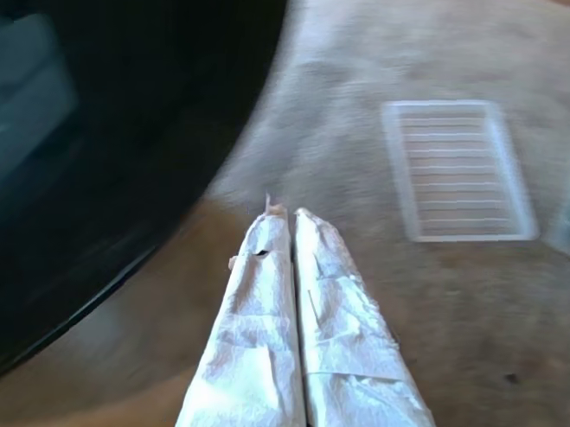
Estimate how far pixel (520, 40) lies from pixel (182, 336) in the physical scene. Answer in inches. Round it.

From pixel (182, 336) to pixel (520, 40) it is 34 inches.

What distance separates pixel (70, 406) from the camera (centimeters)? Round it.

The range from the camera to pixel (70, 406) is 71 centimeters.

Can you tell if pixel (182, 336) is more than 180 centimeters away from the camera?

No

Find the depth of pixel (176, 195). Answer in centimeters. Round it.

From where the picture was taken, pixel (176, 195) is about 37 centimeters away.

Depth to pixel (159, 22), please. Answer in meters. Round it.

Pixel (159, 22) lies at roughly 0.46 meters from the camera.

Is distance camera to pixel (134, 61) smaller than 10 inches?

No

